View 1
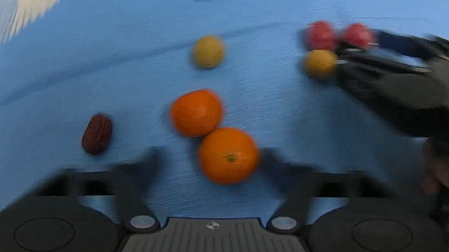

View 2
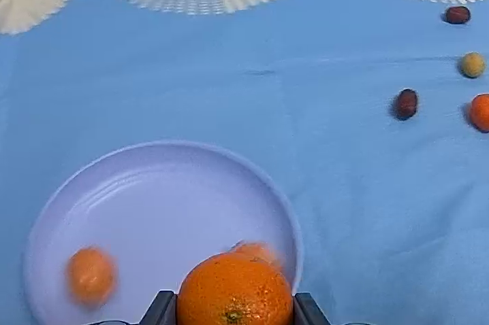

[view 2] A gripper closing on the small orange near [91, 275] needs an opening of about 3.8 centimetres.
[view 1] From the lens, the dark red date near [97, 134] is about 15.7 centimetres away.
